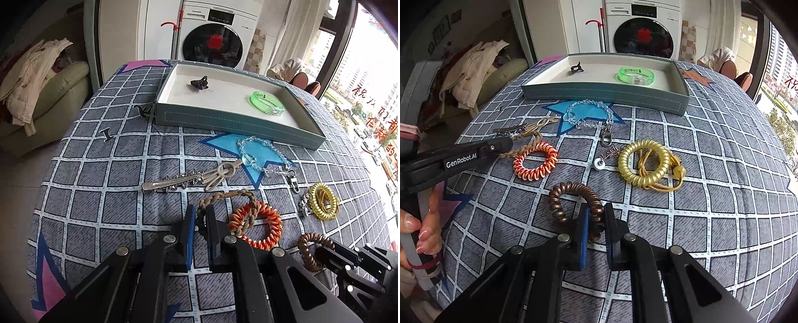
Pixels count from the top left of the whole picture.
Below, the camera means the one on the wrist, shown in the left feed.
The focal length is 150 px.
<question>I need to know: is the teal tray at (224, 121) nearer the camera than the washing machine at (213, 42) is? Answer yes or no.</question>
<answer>Yes</answer>
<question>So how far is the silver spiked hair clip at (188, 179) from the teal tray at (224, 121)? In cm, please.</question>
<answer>About 9.3 cm</answer>
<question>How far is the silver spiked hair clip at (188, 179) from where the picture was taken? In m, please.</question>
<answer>About 0.151 m</answer>
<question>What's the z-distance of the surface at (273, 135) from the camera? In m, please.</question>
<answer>About 0.208 m</answer>
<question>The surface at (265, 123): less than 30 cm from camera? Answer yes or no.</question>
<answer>Yes</answer>
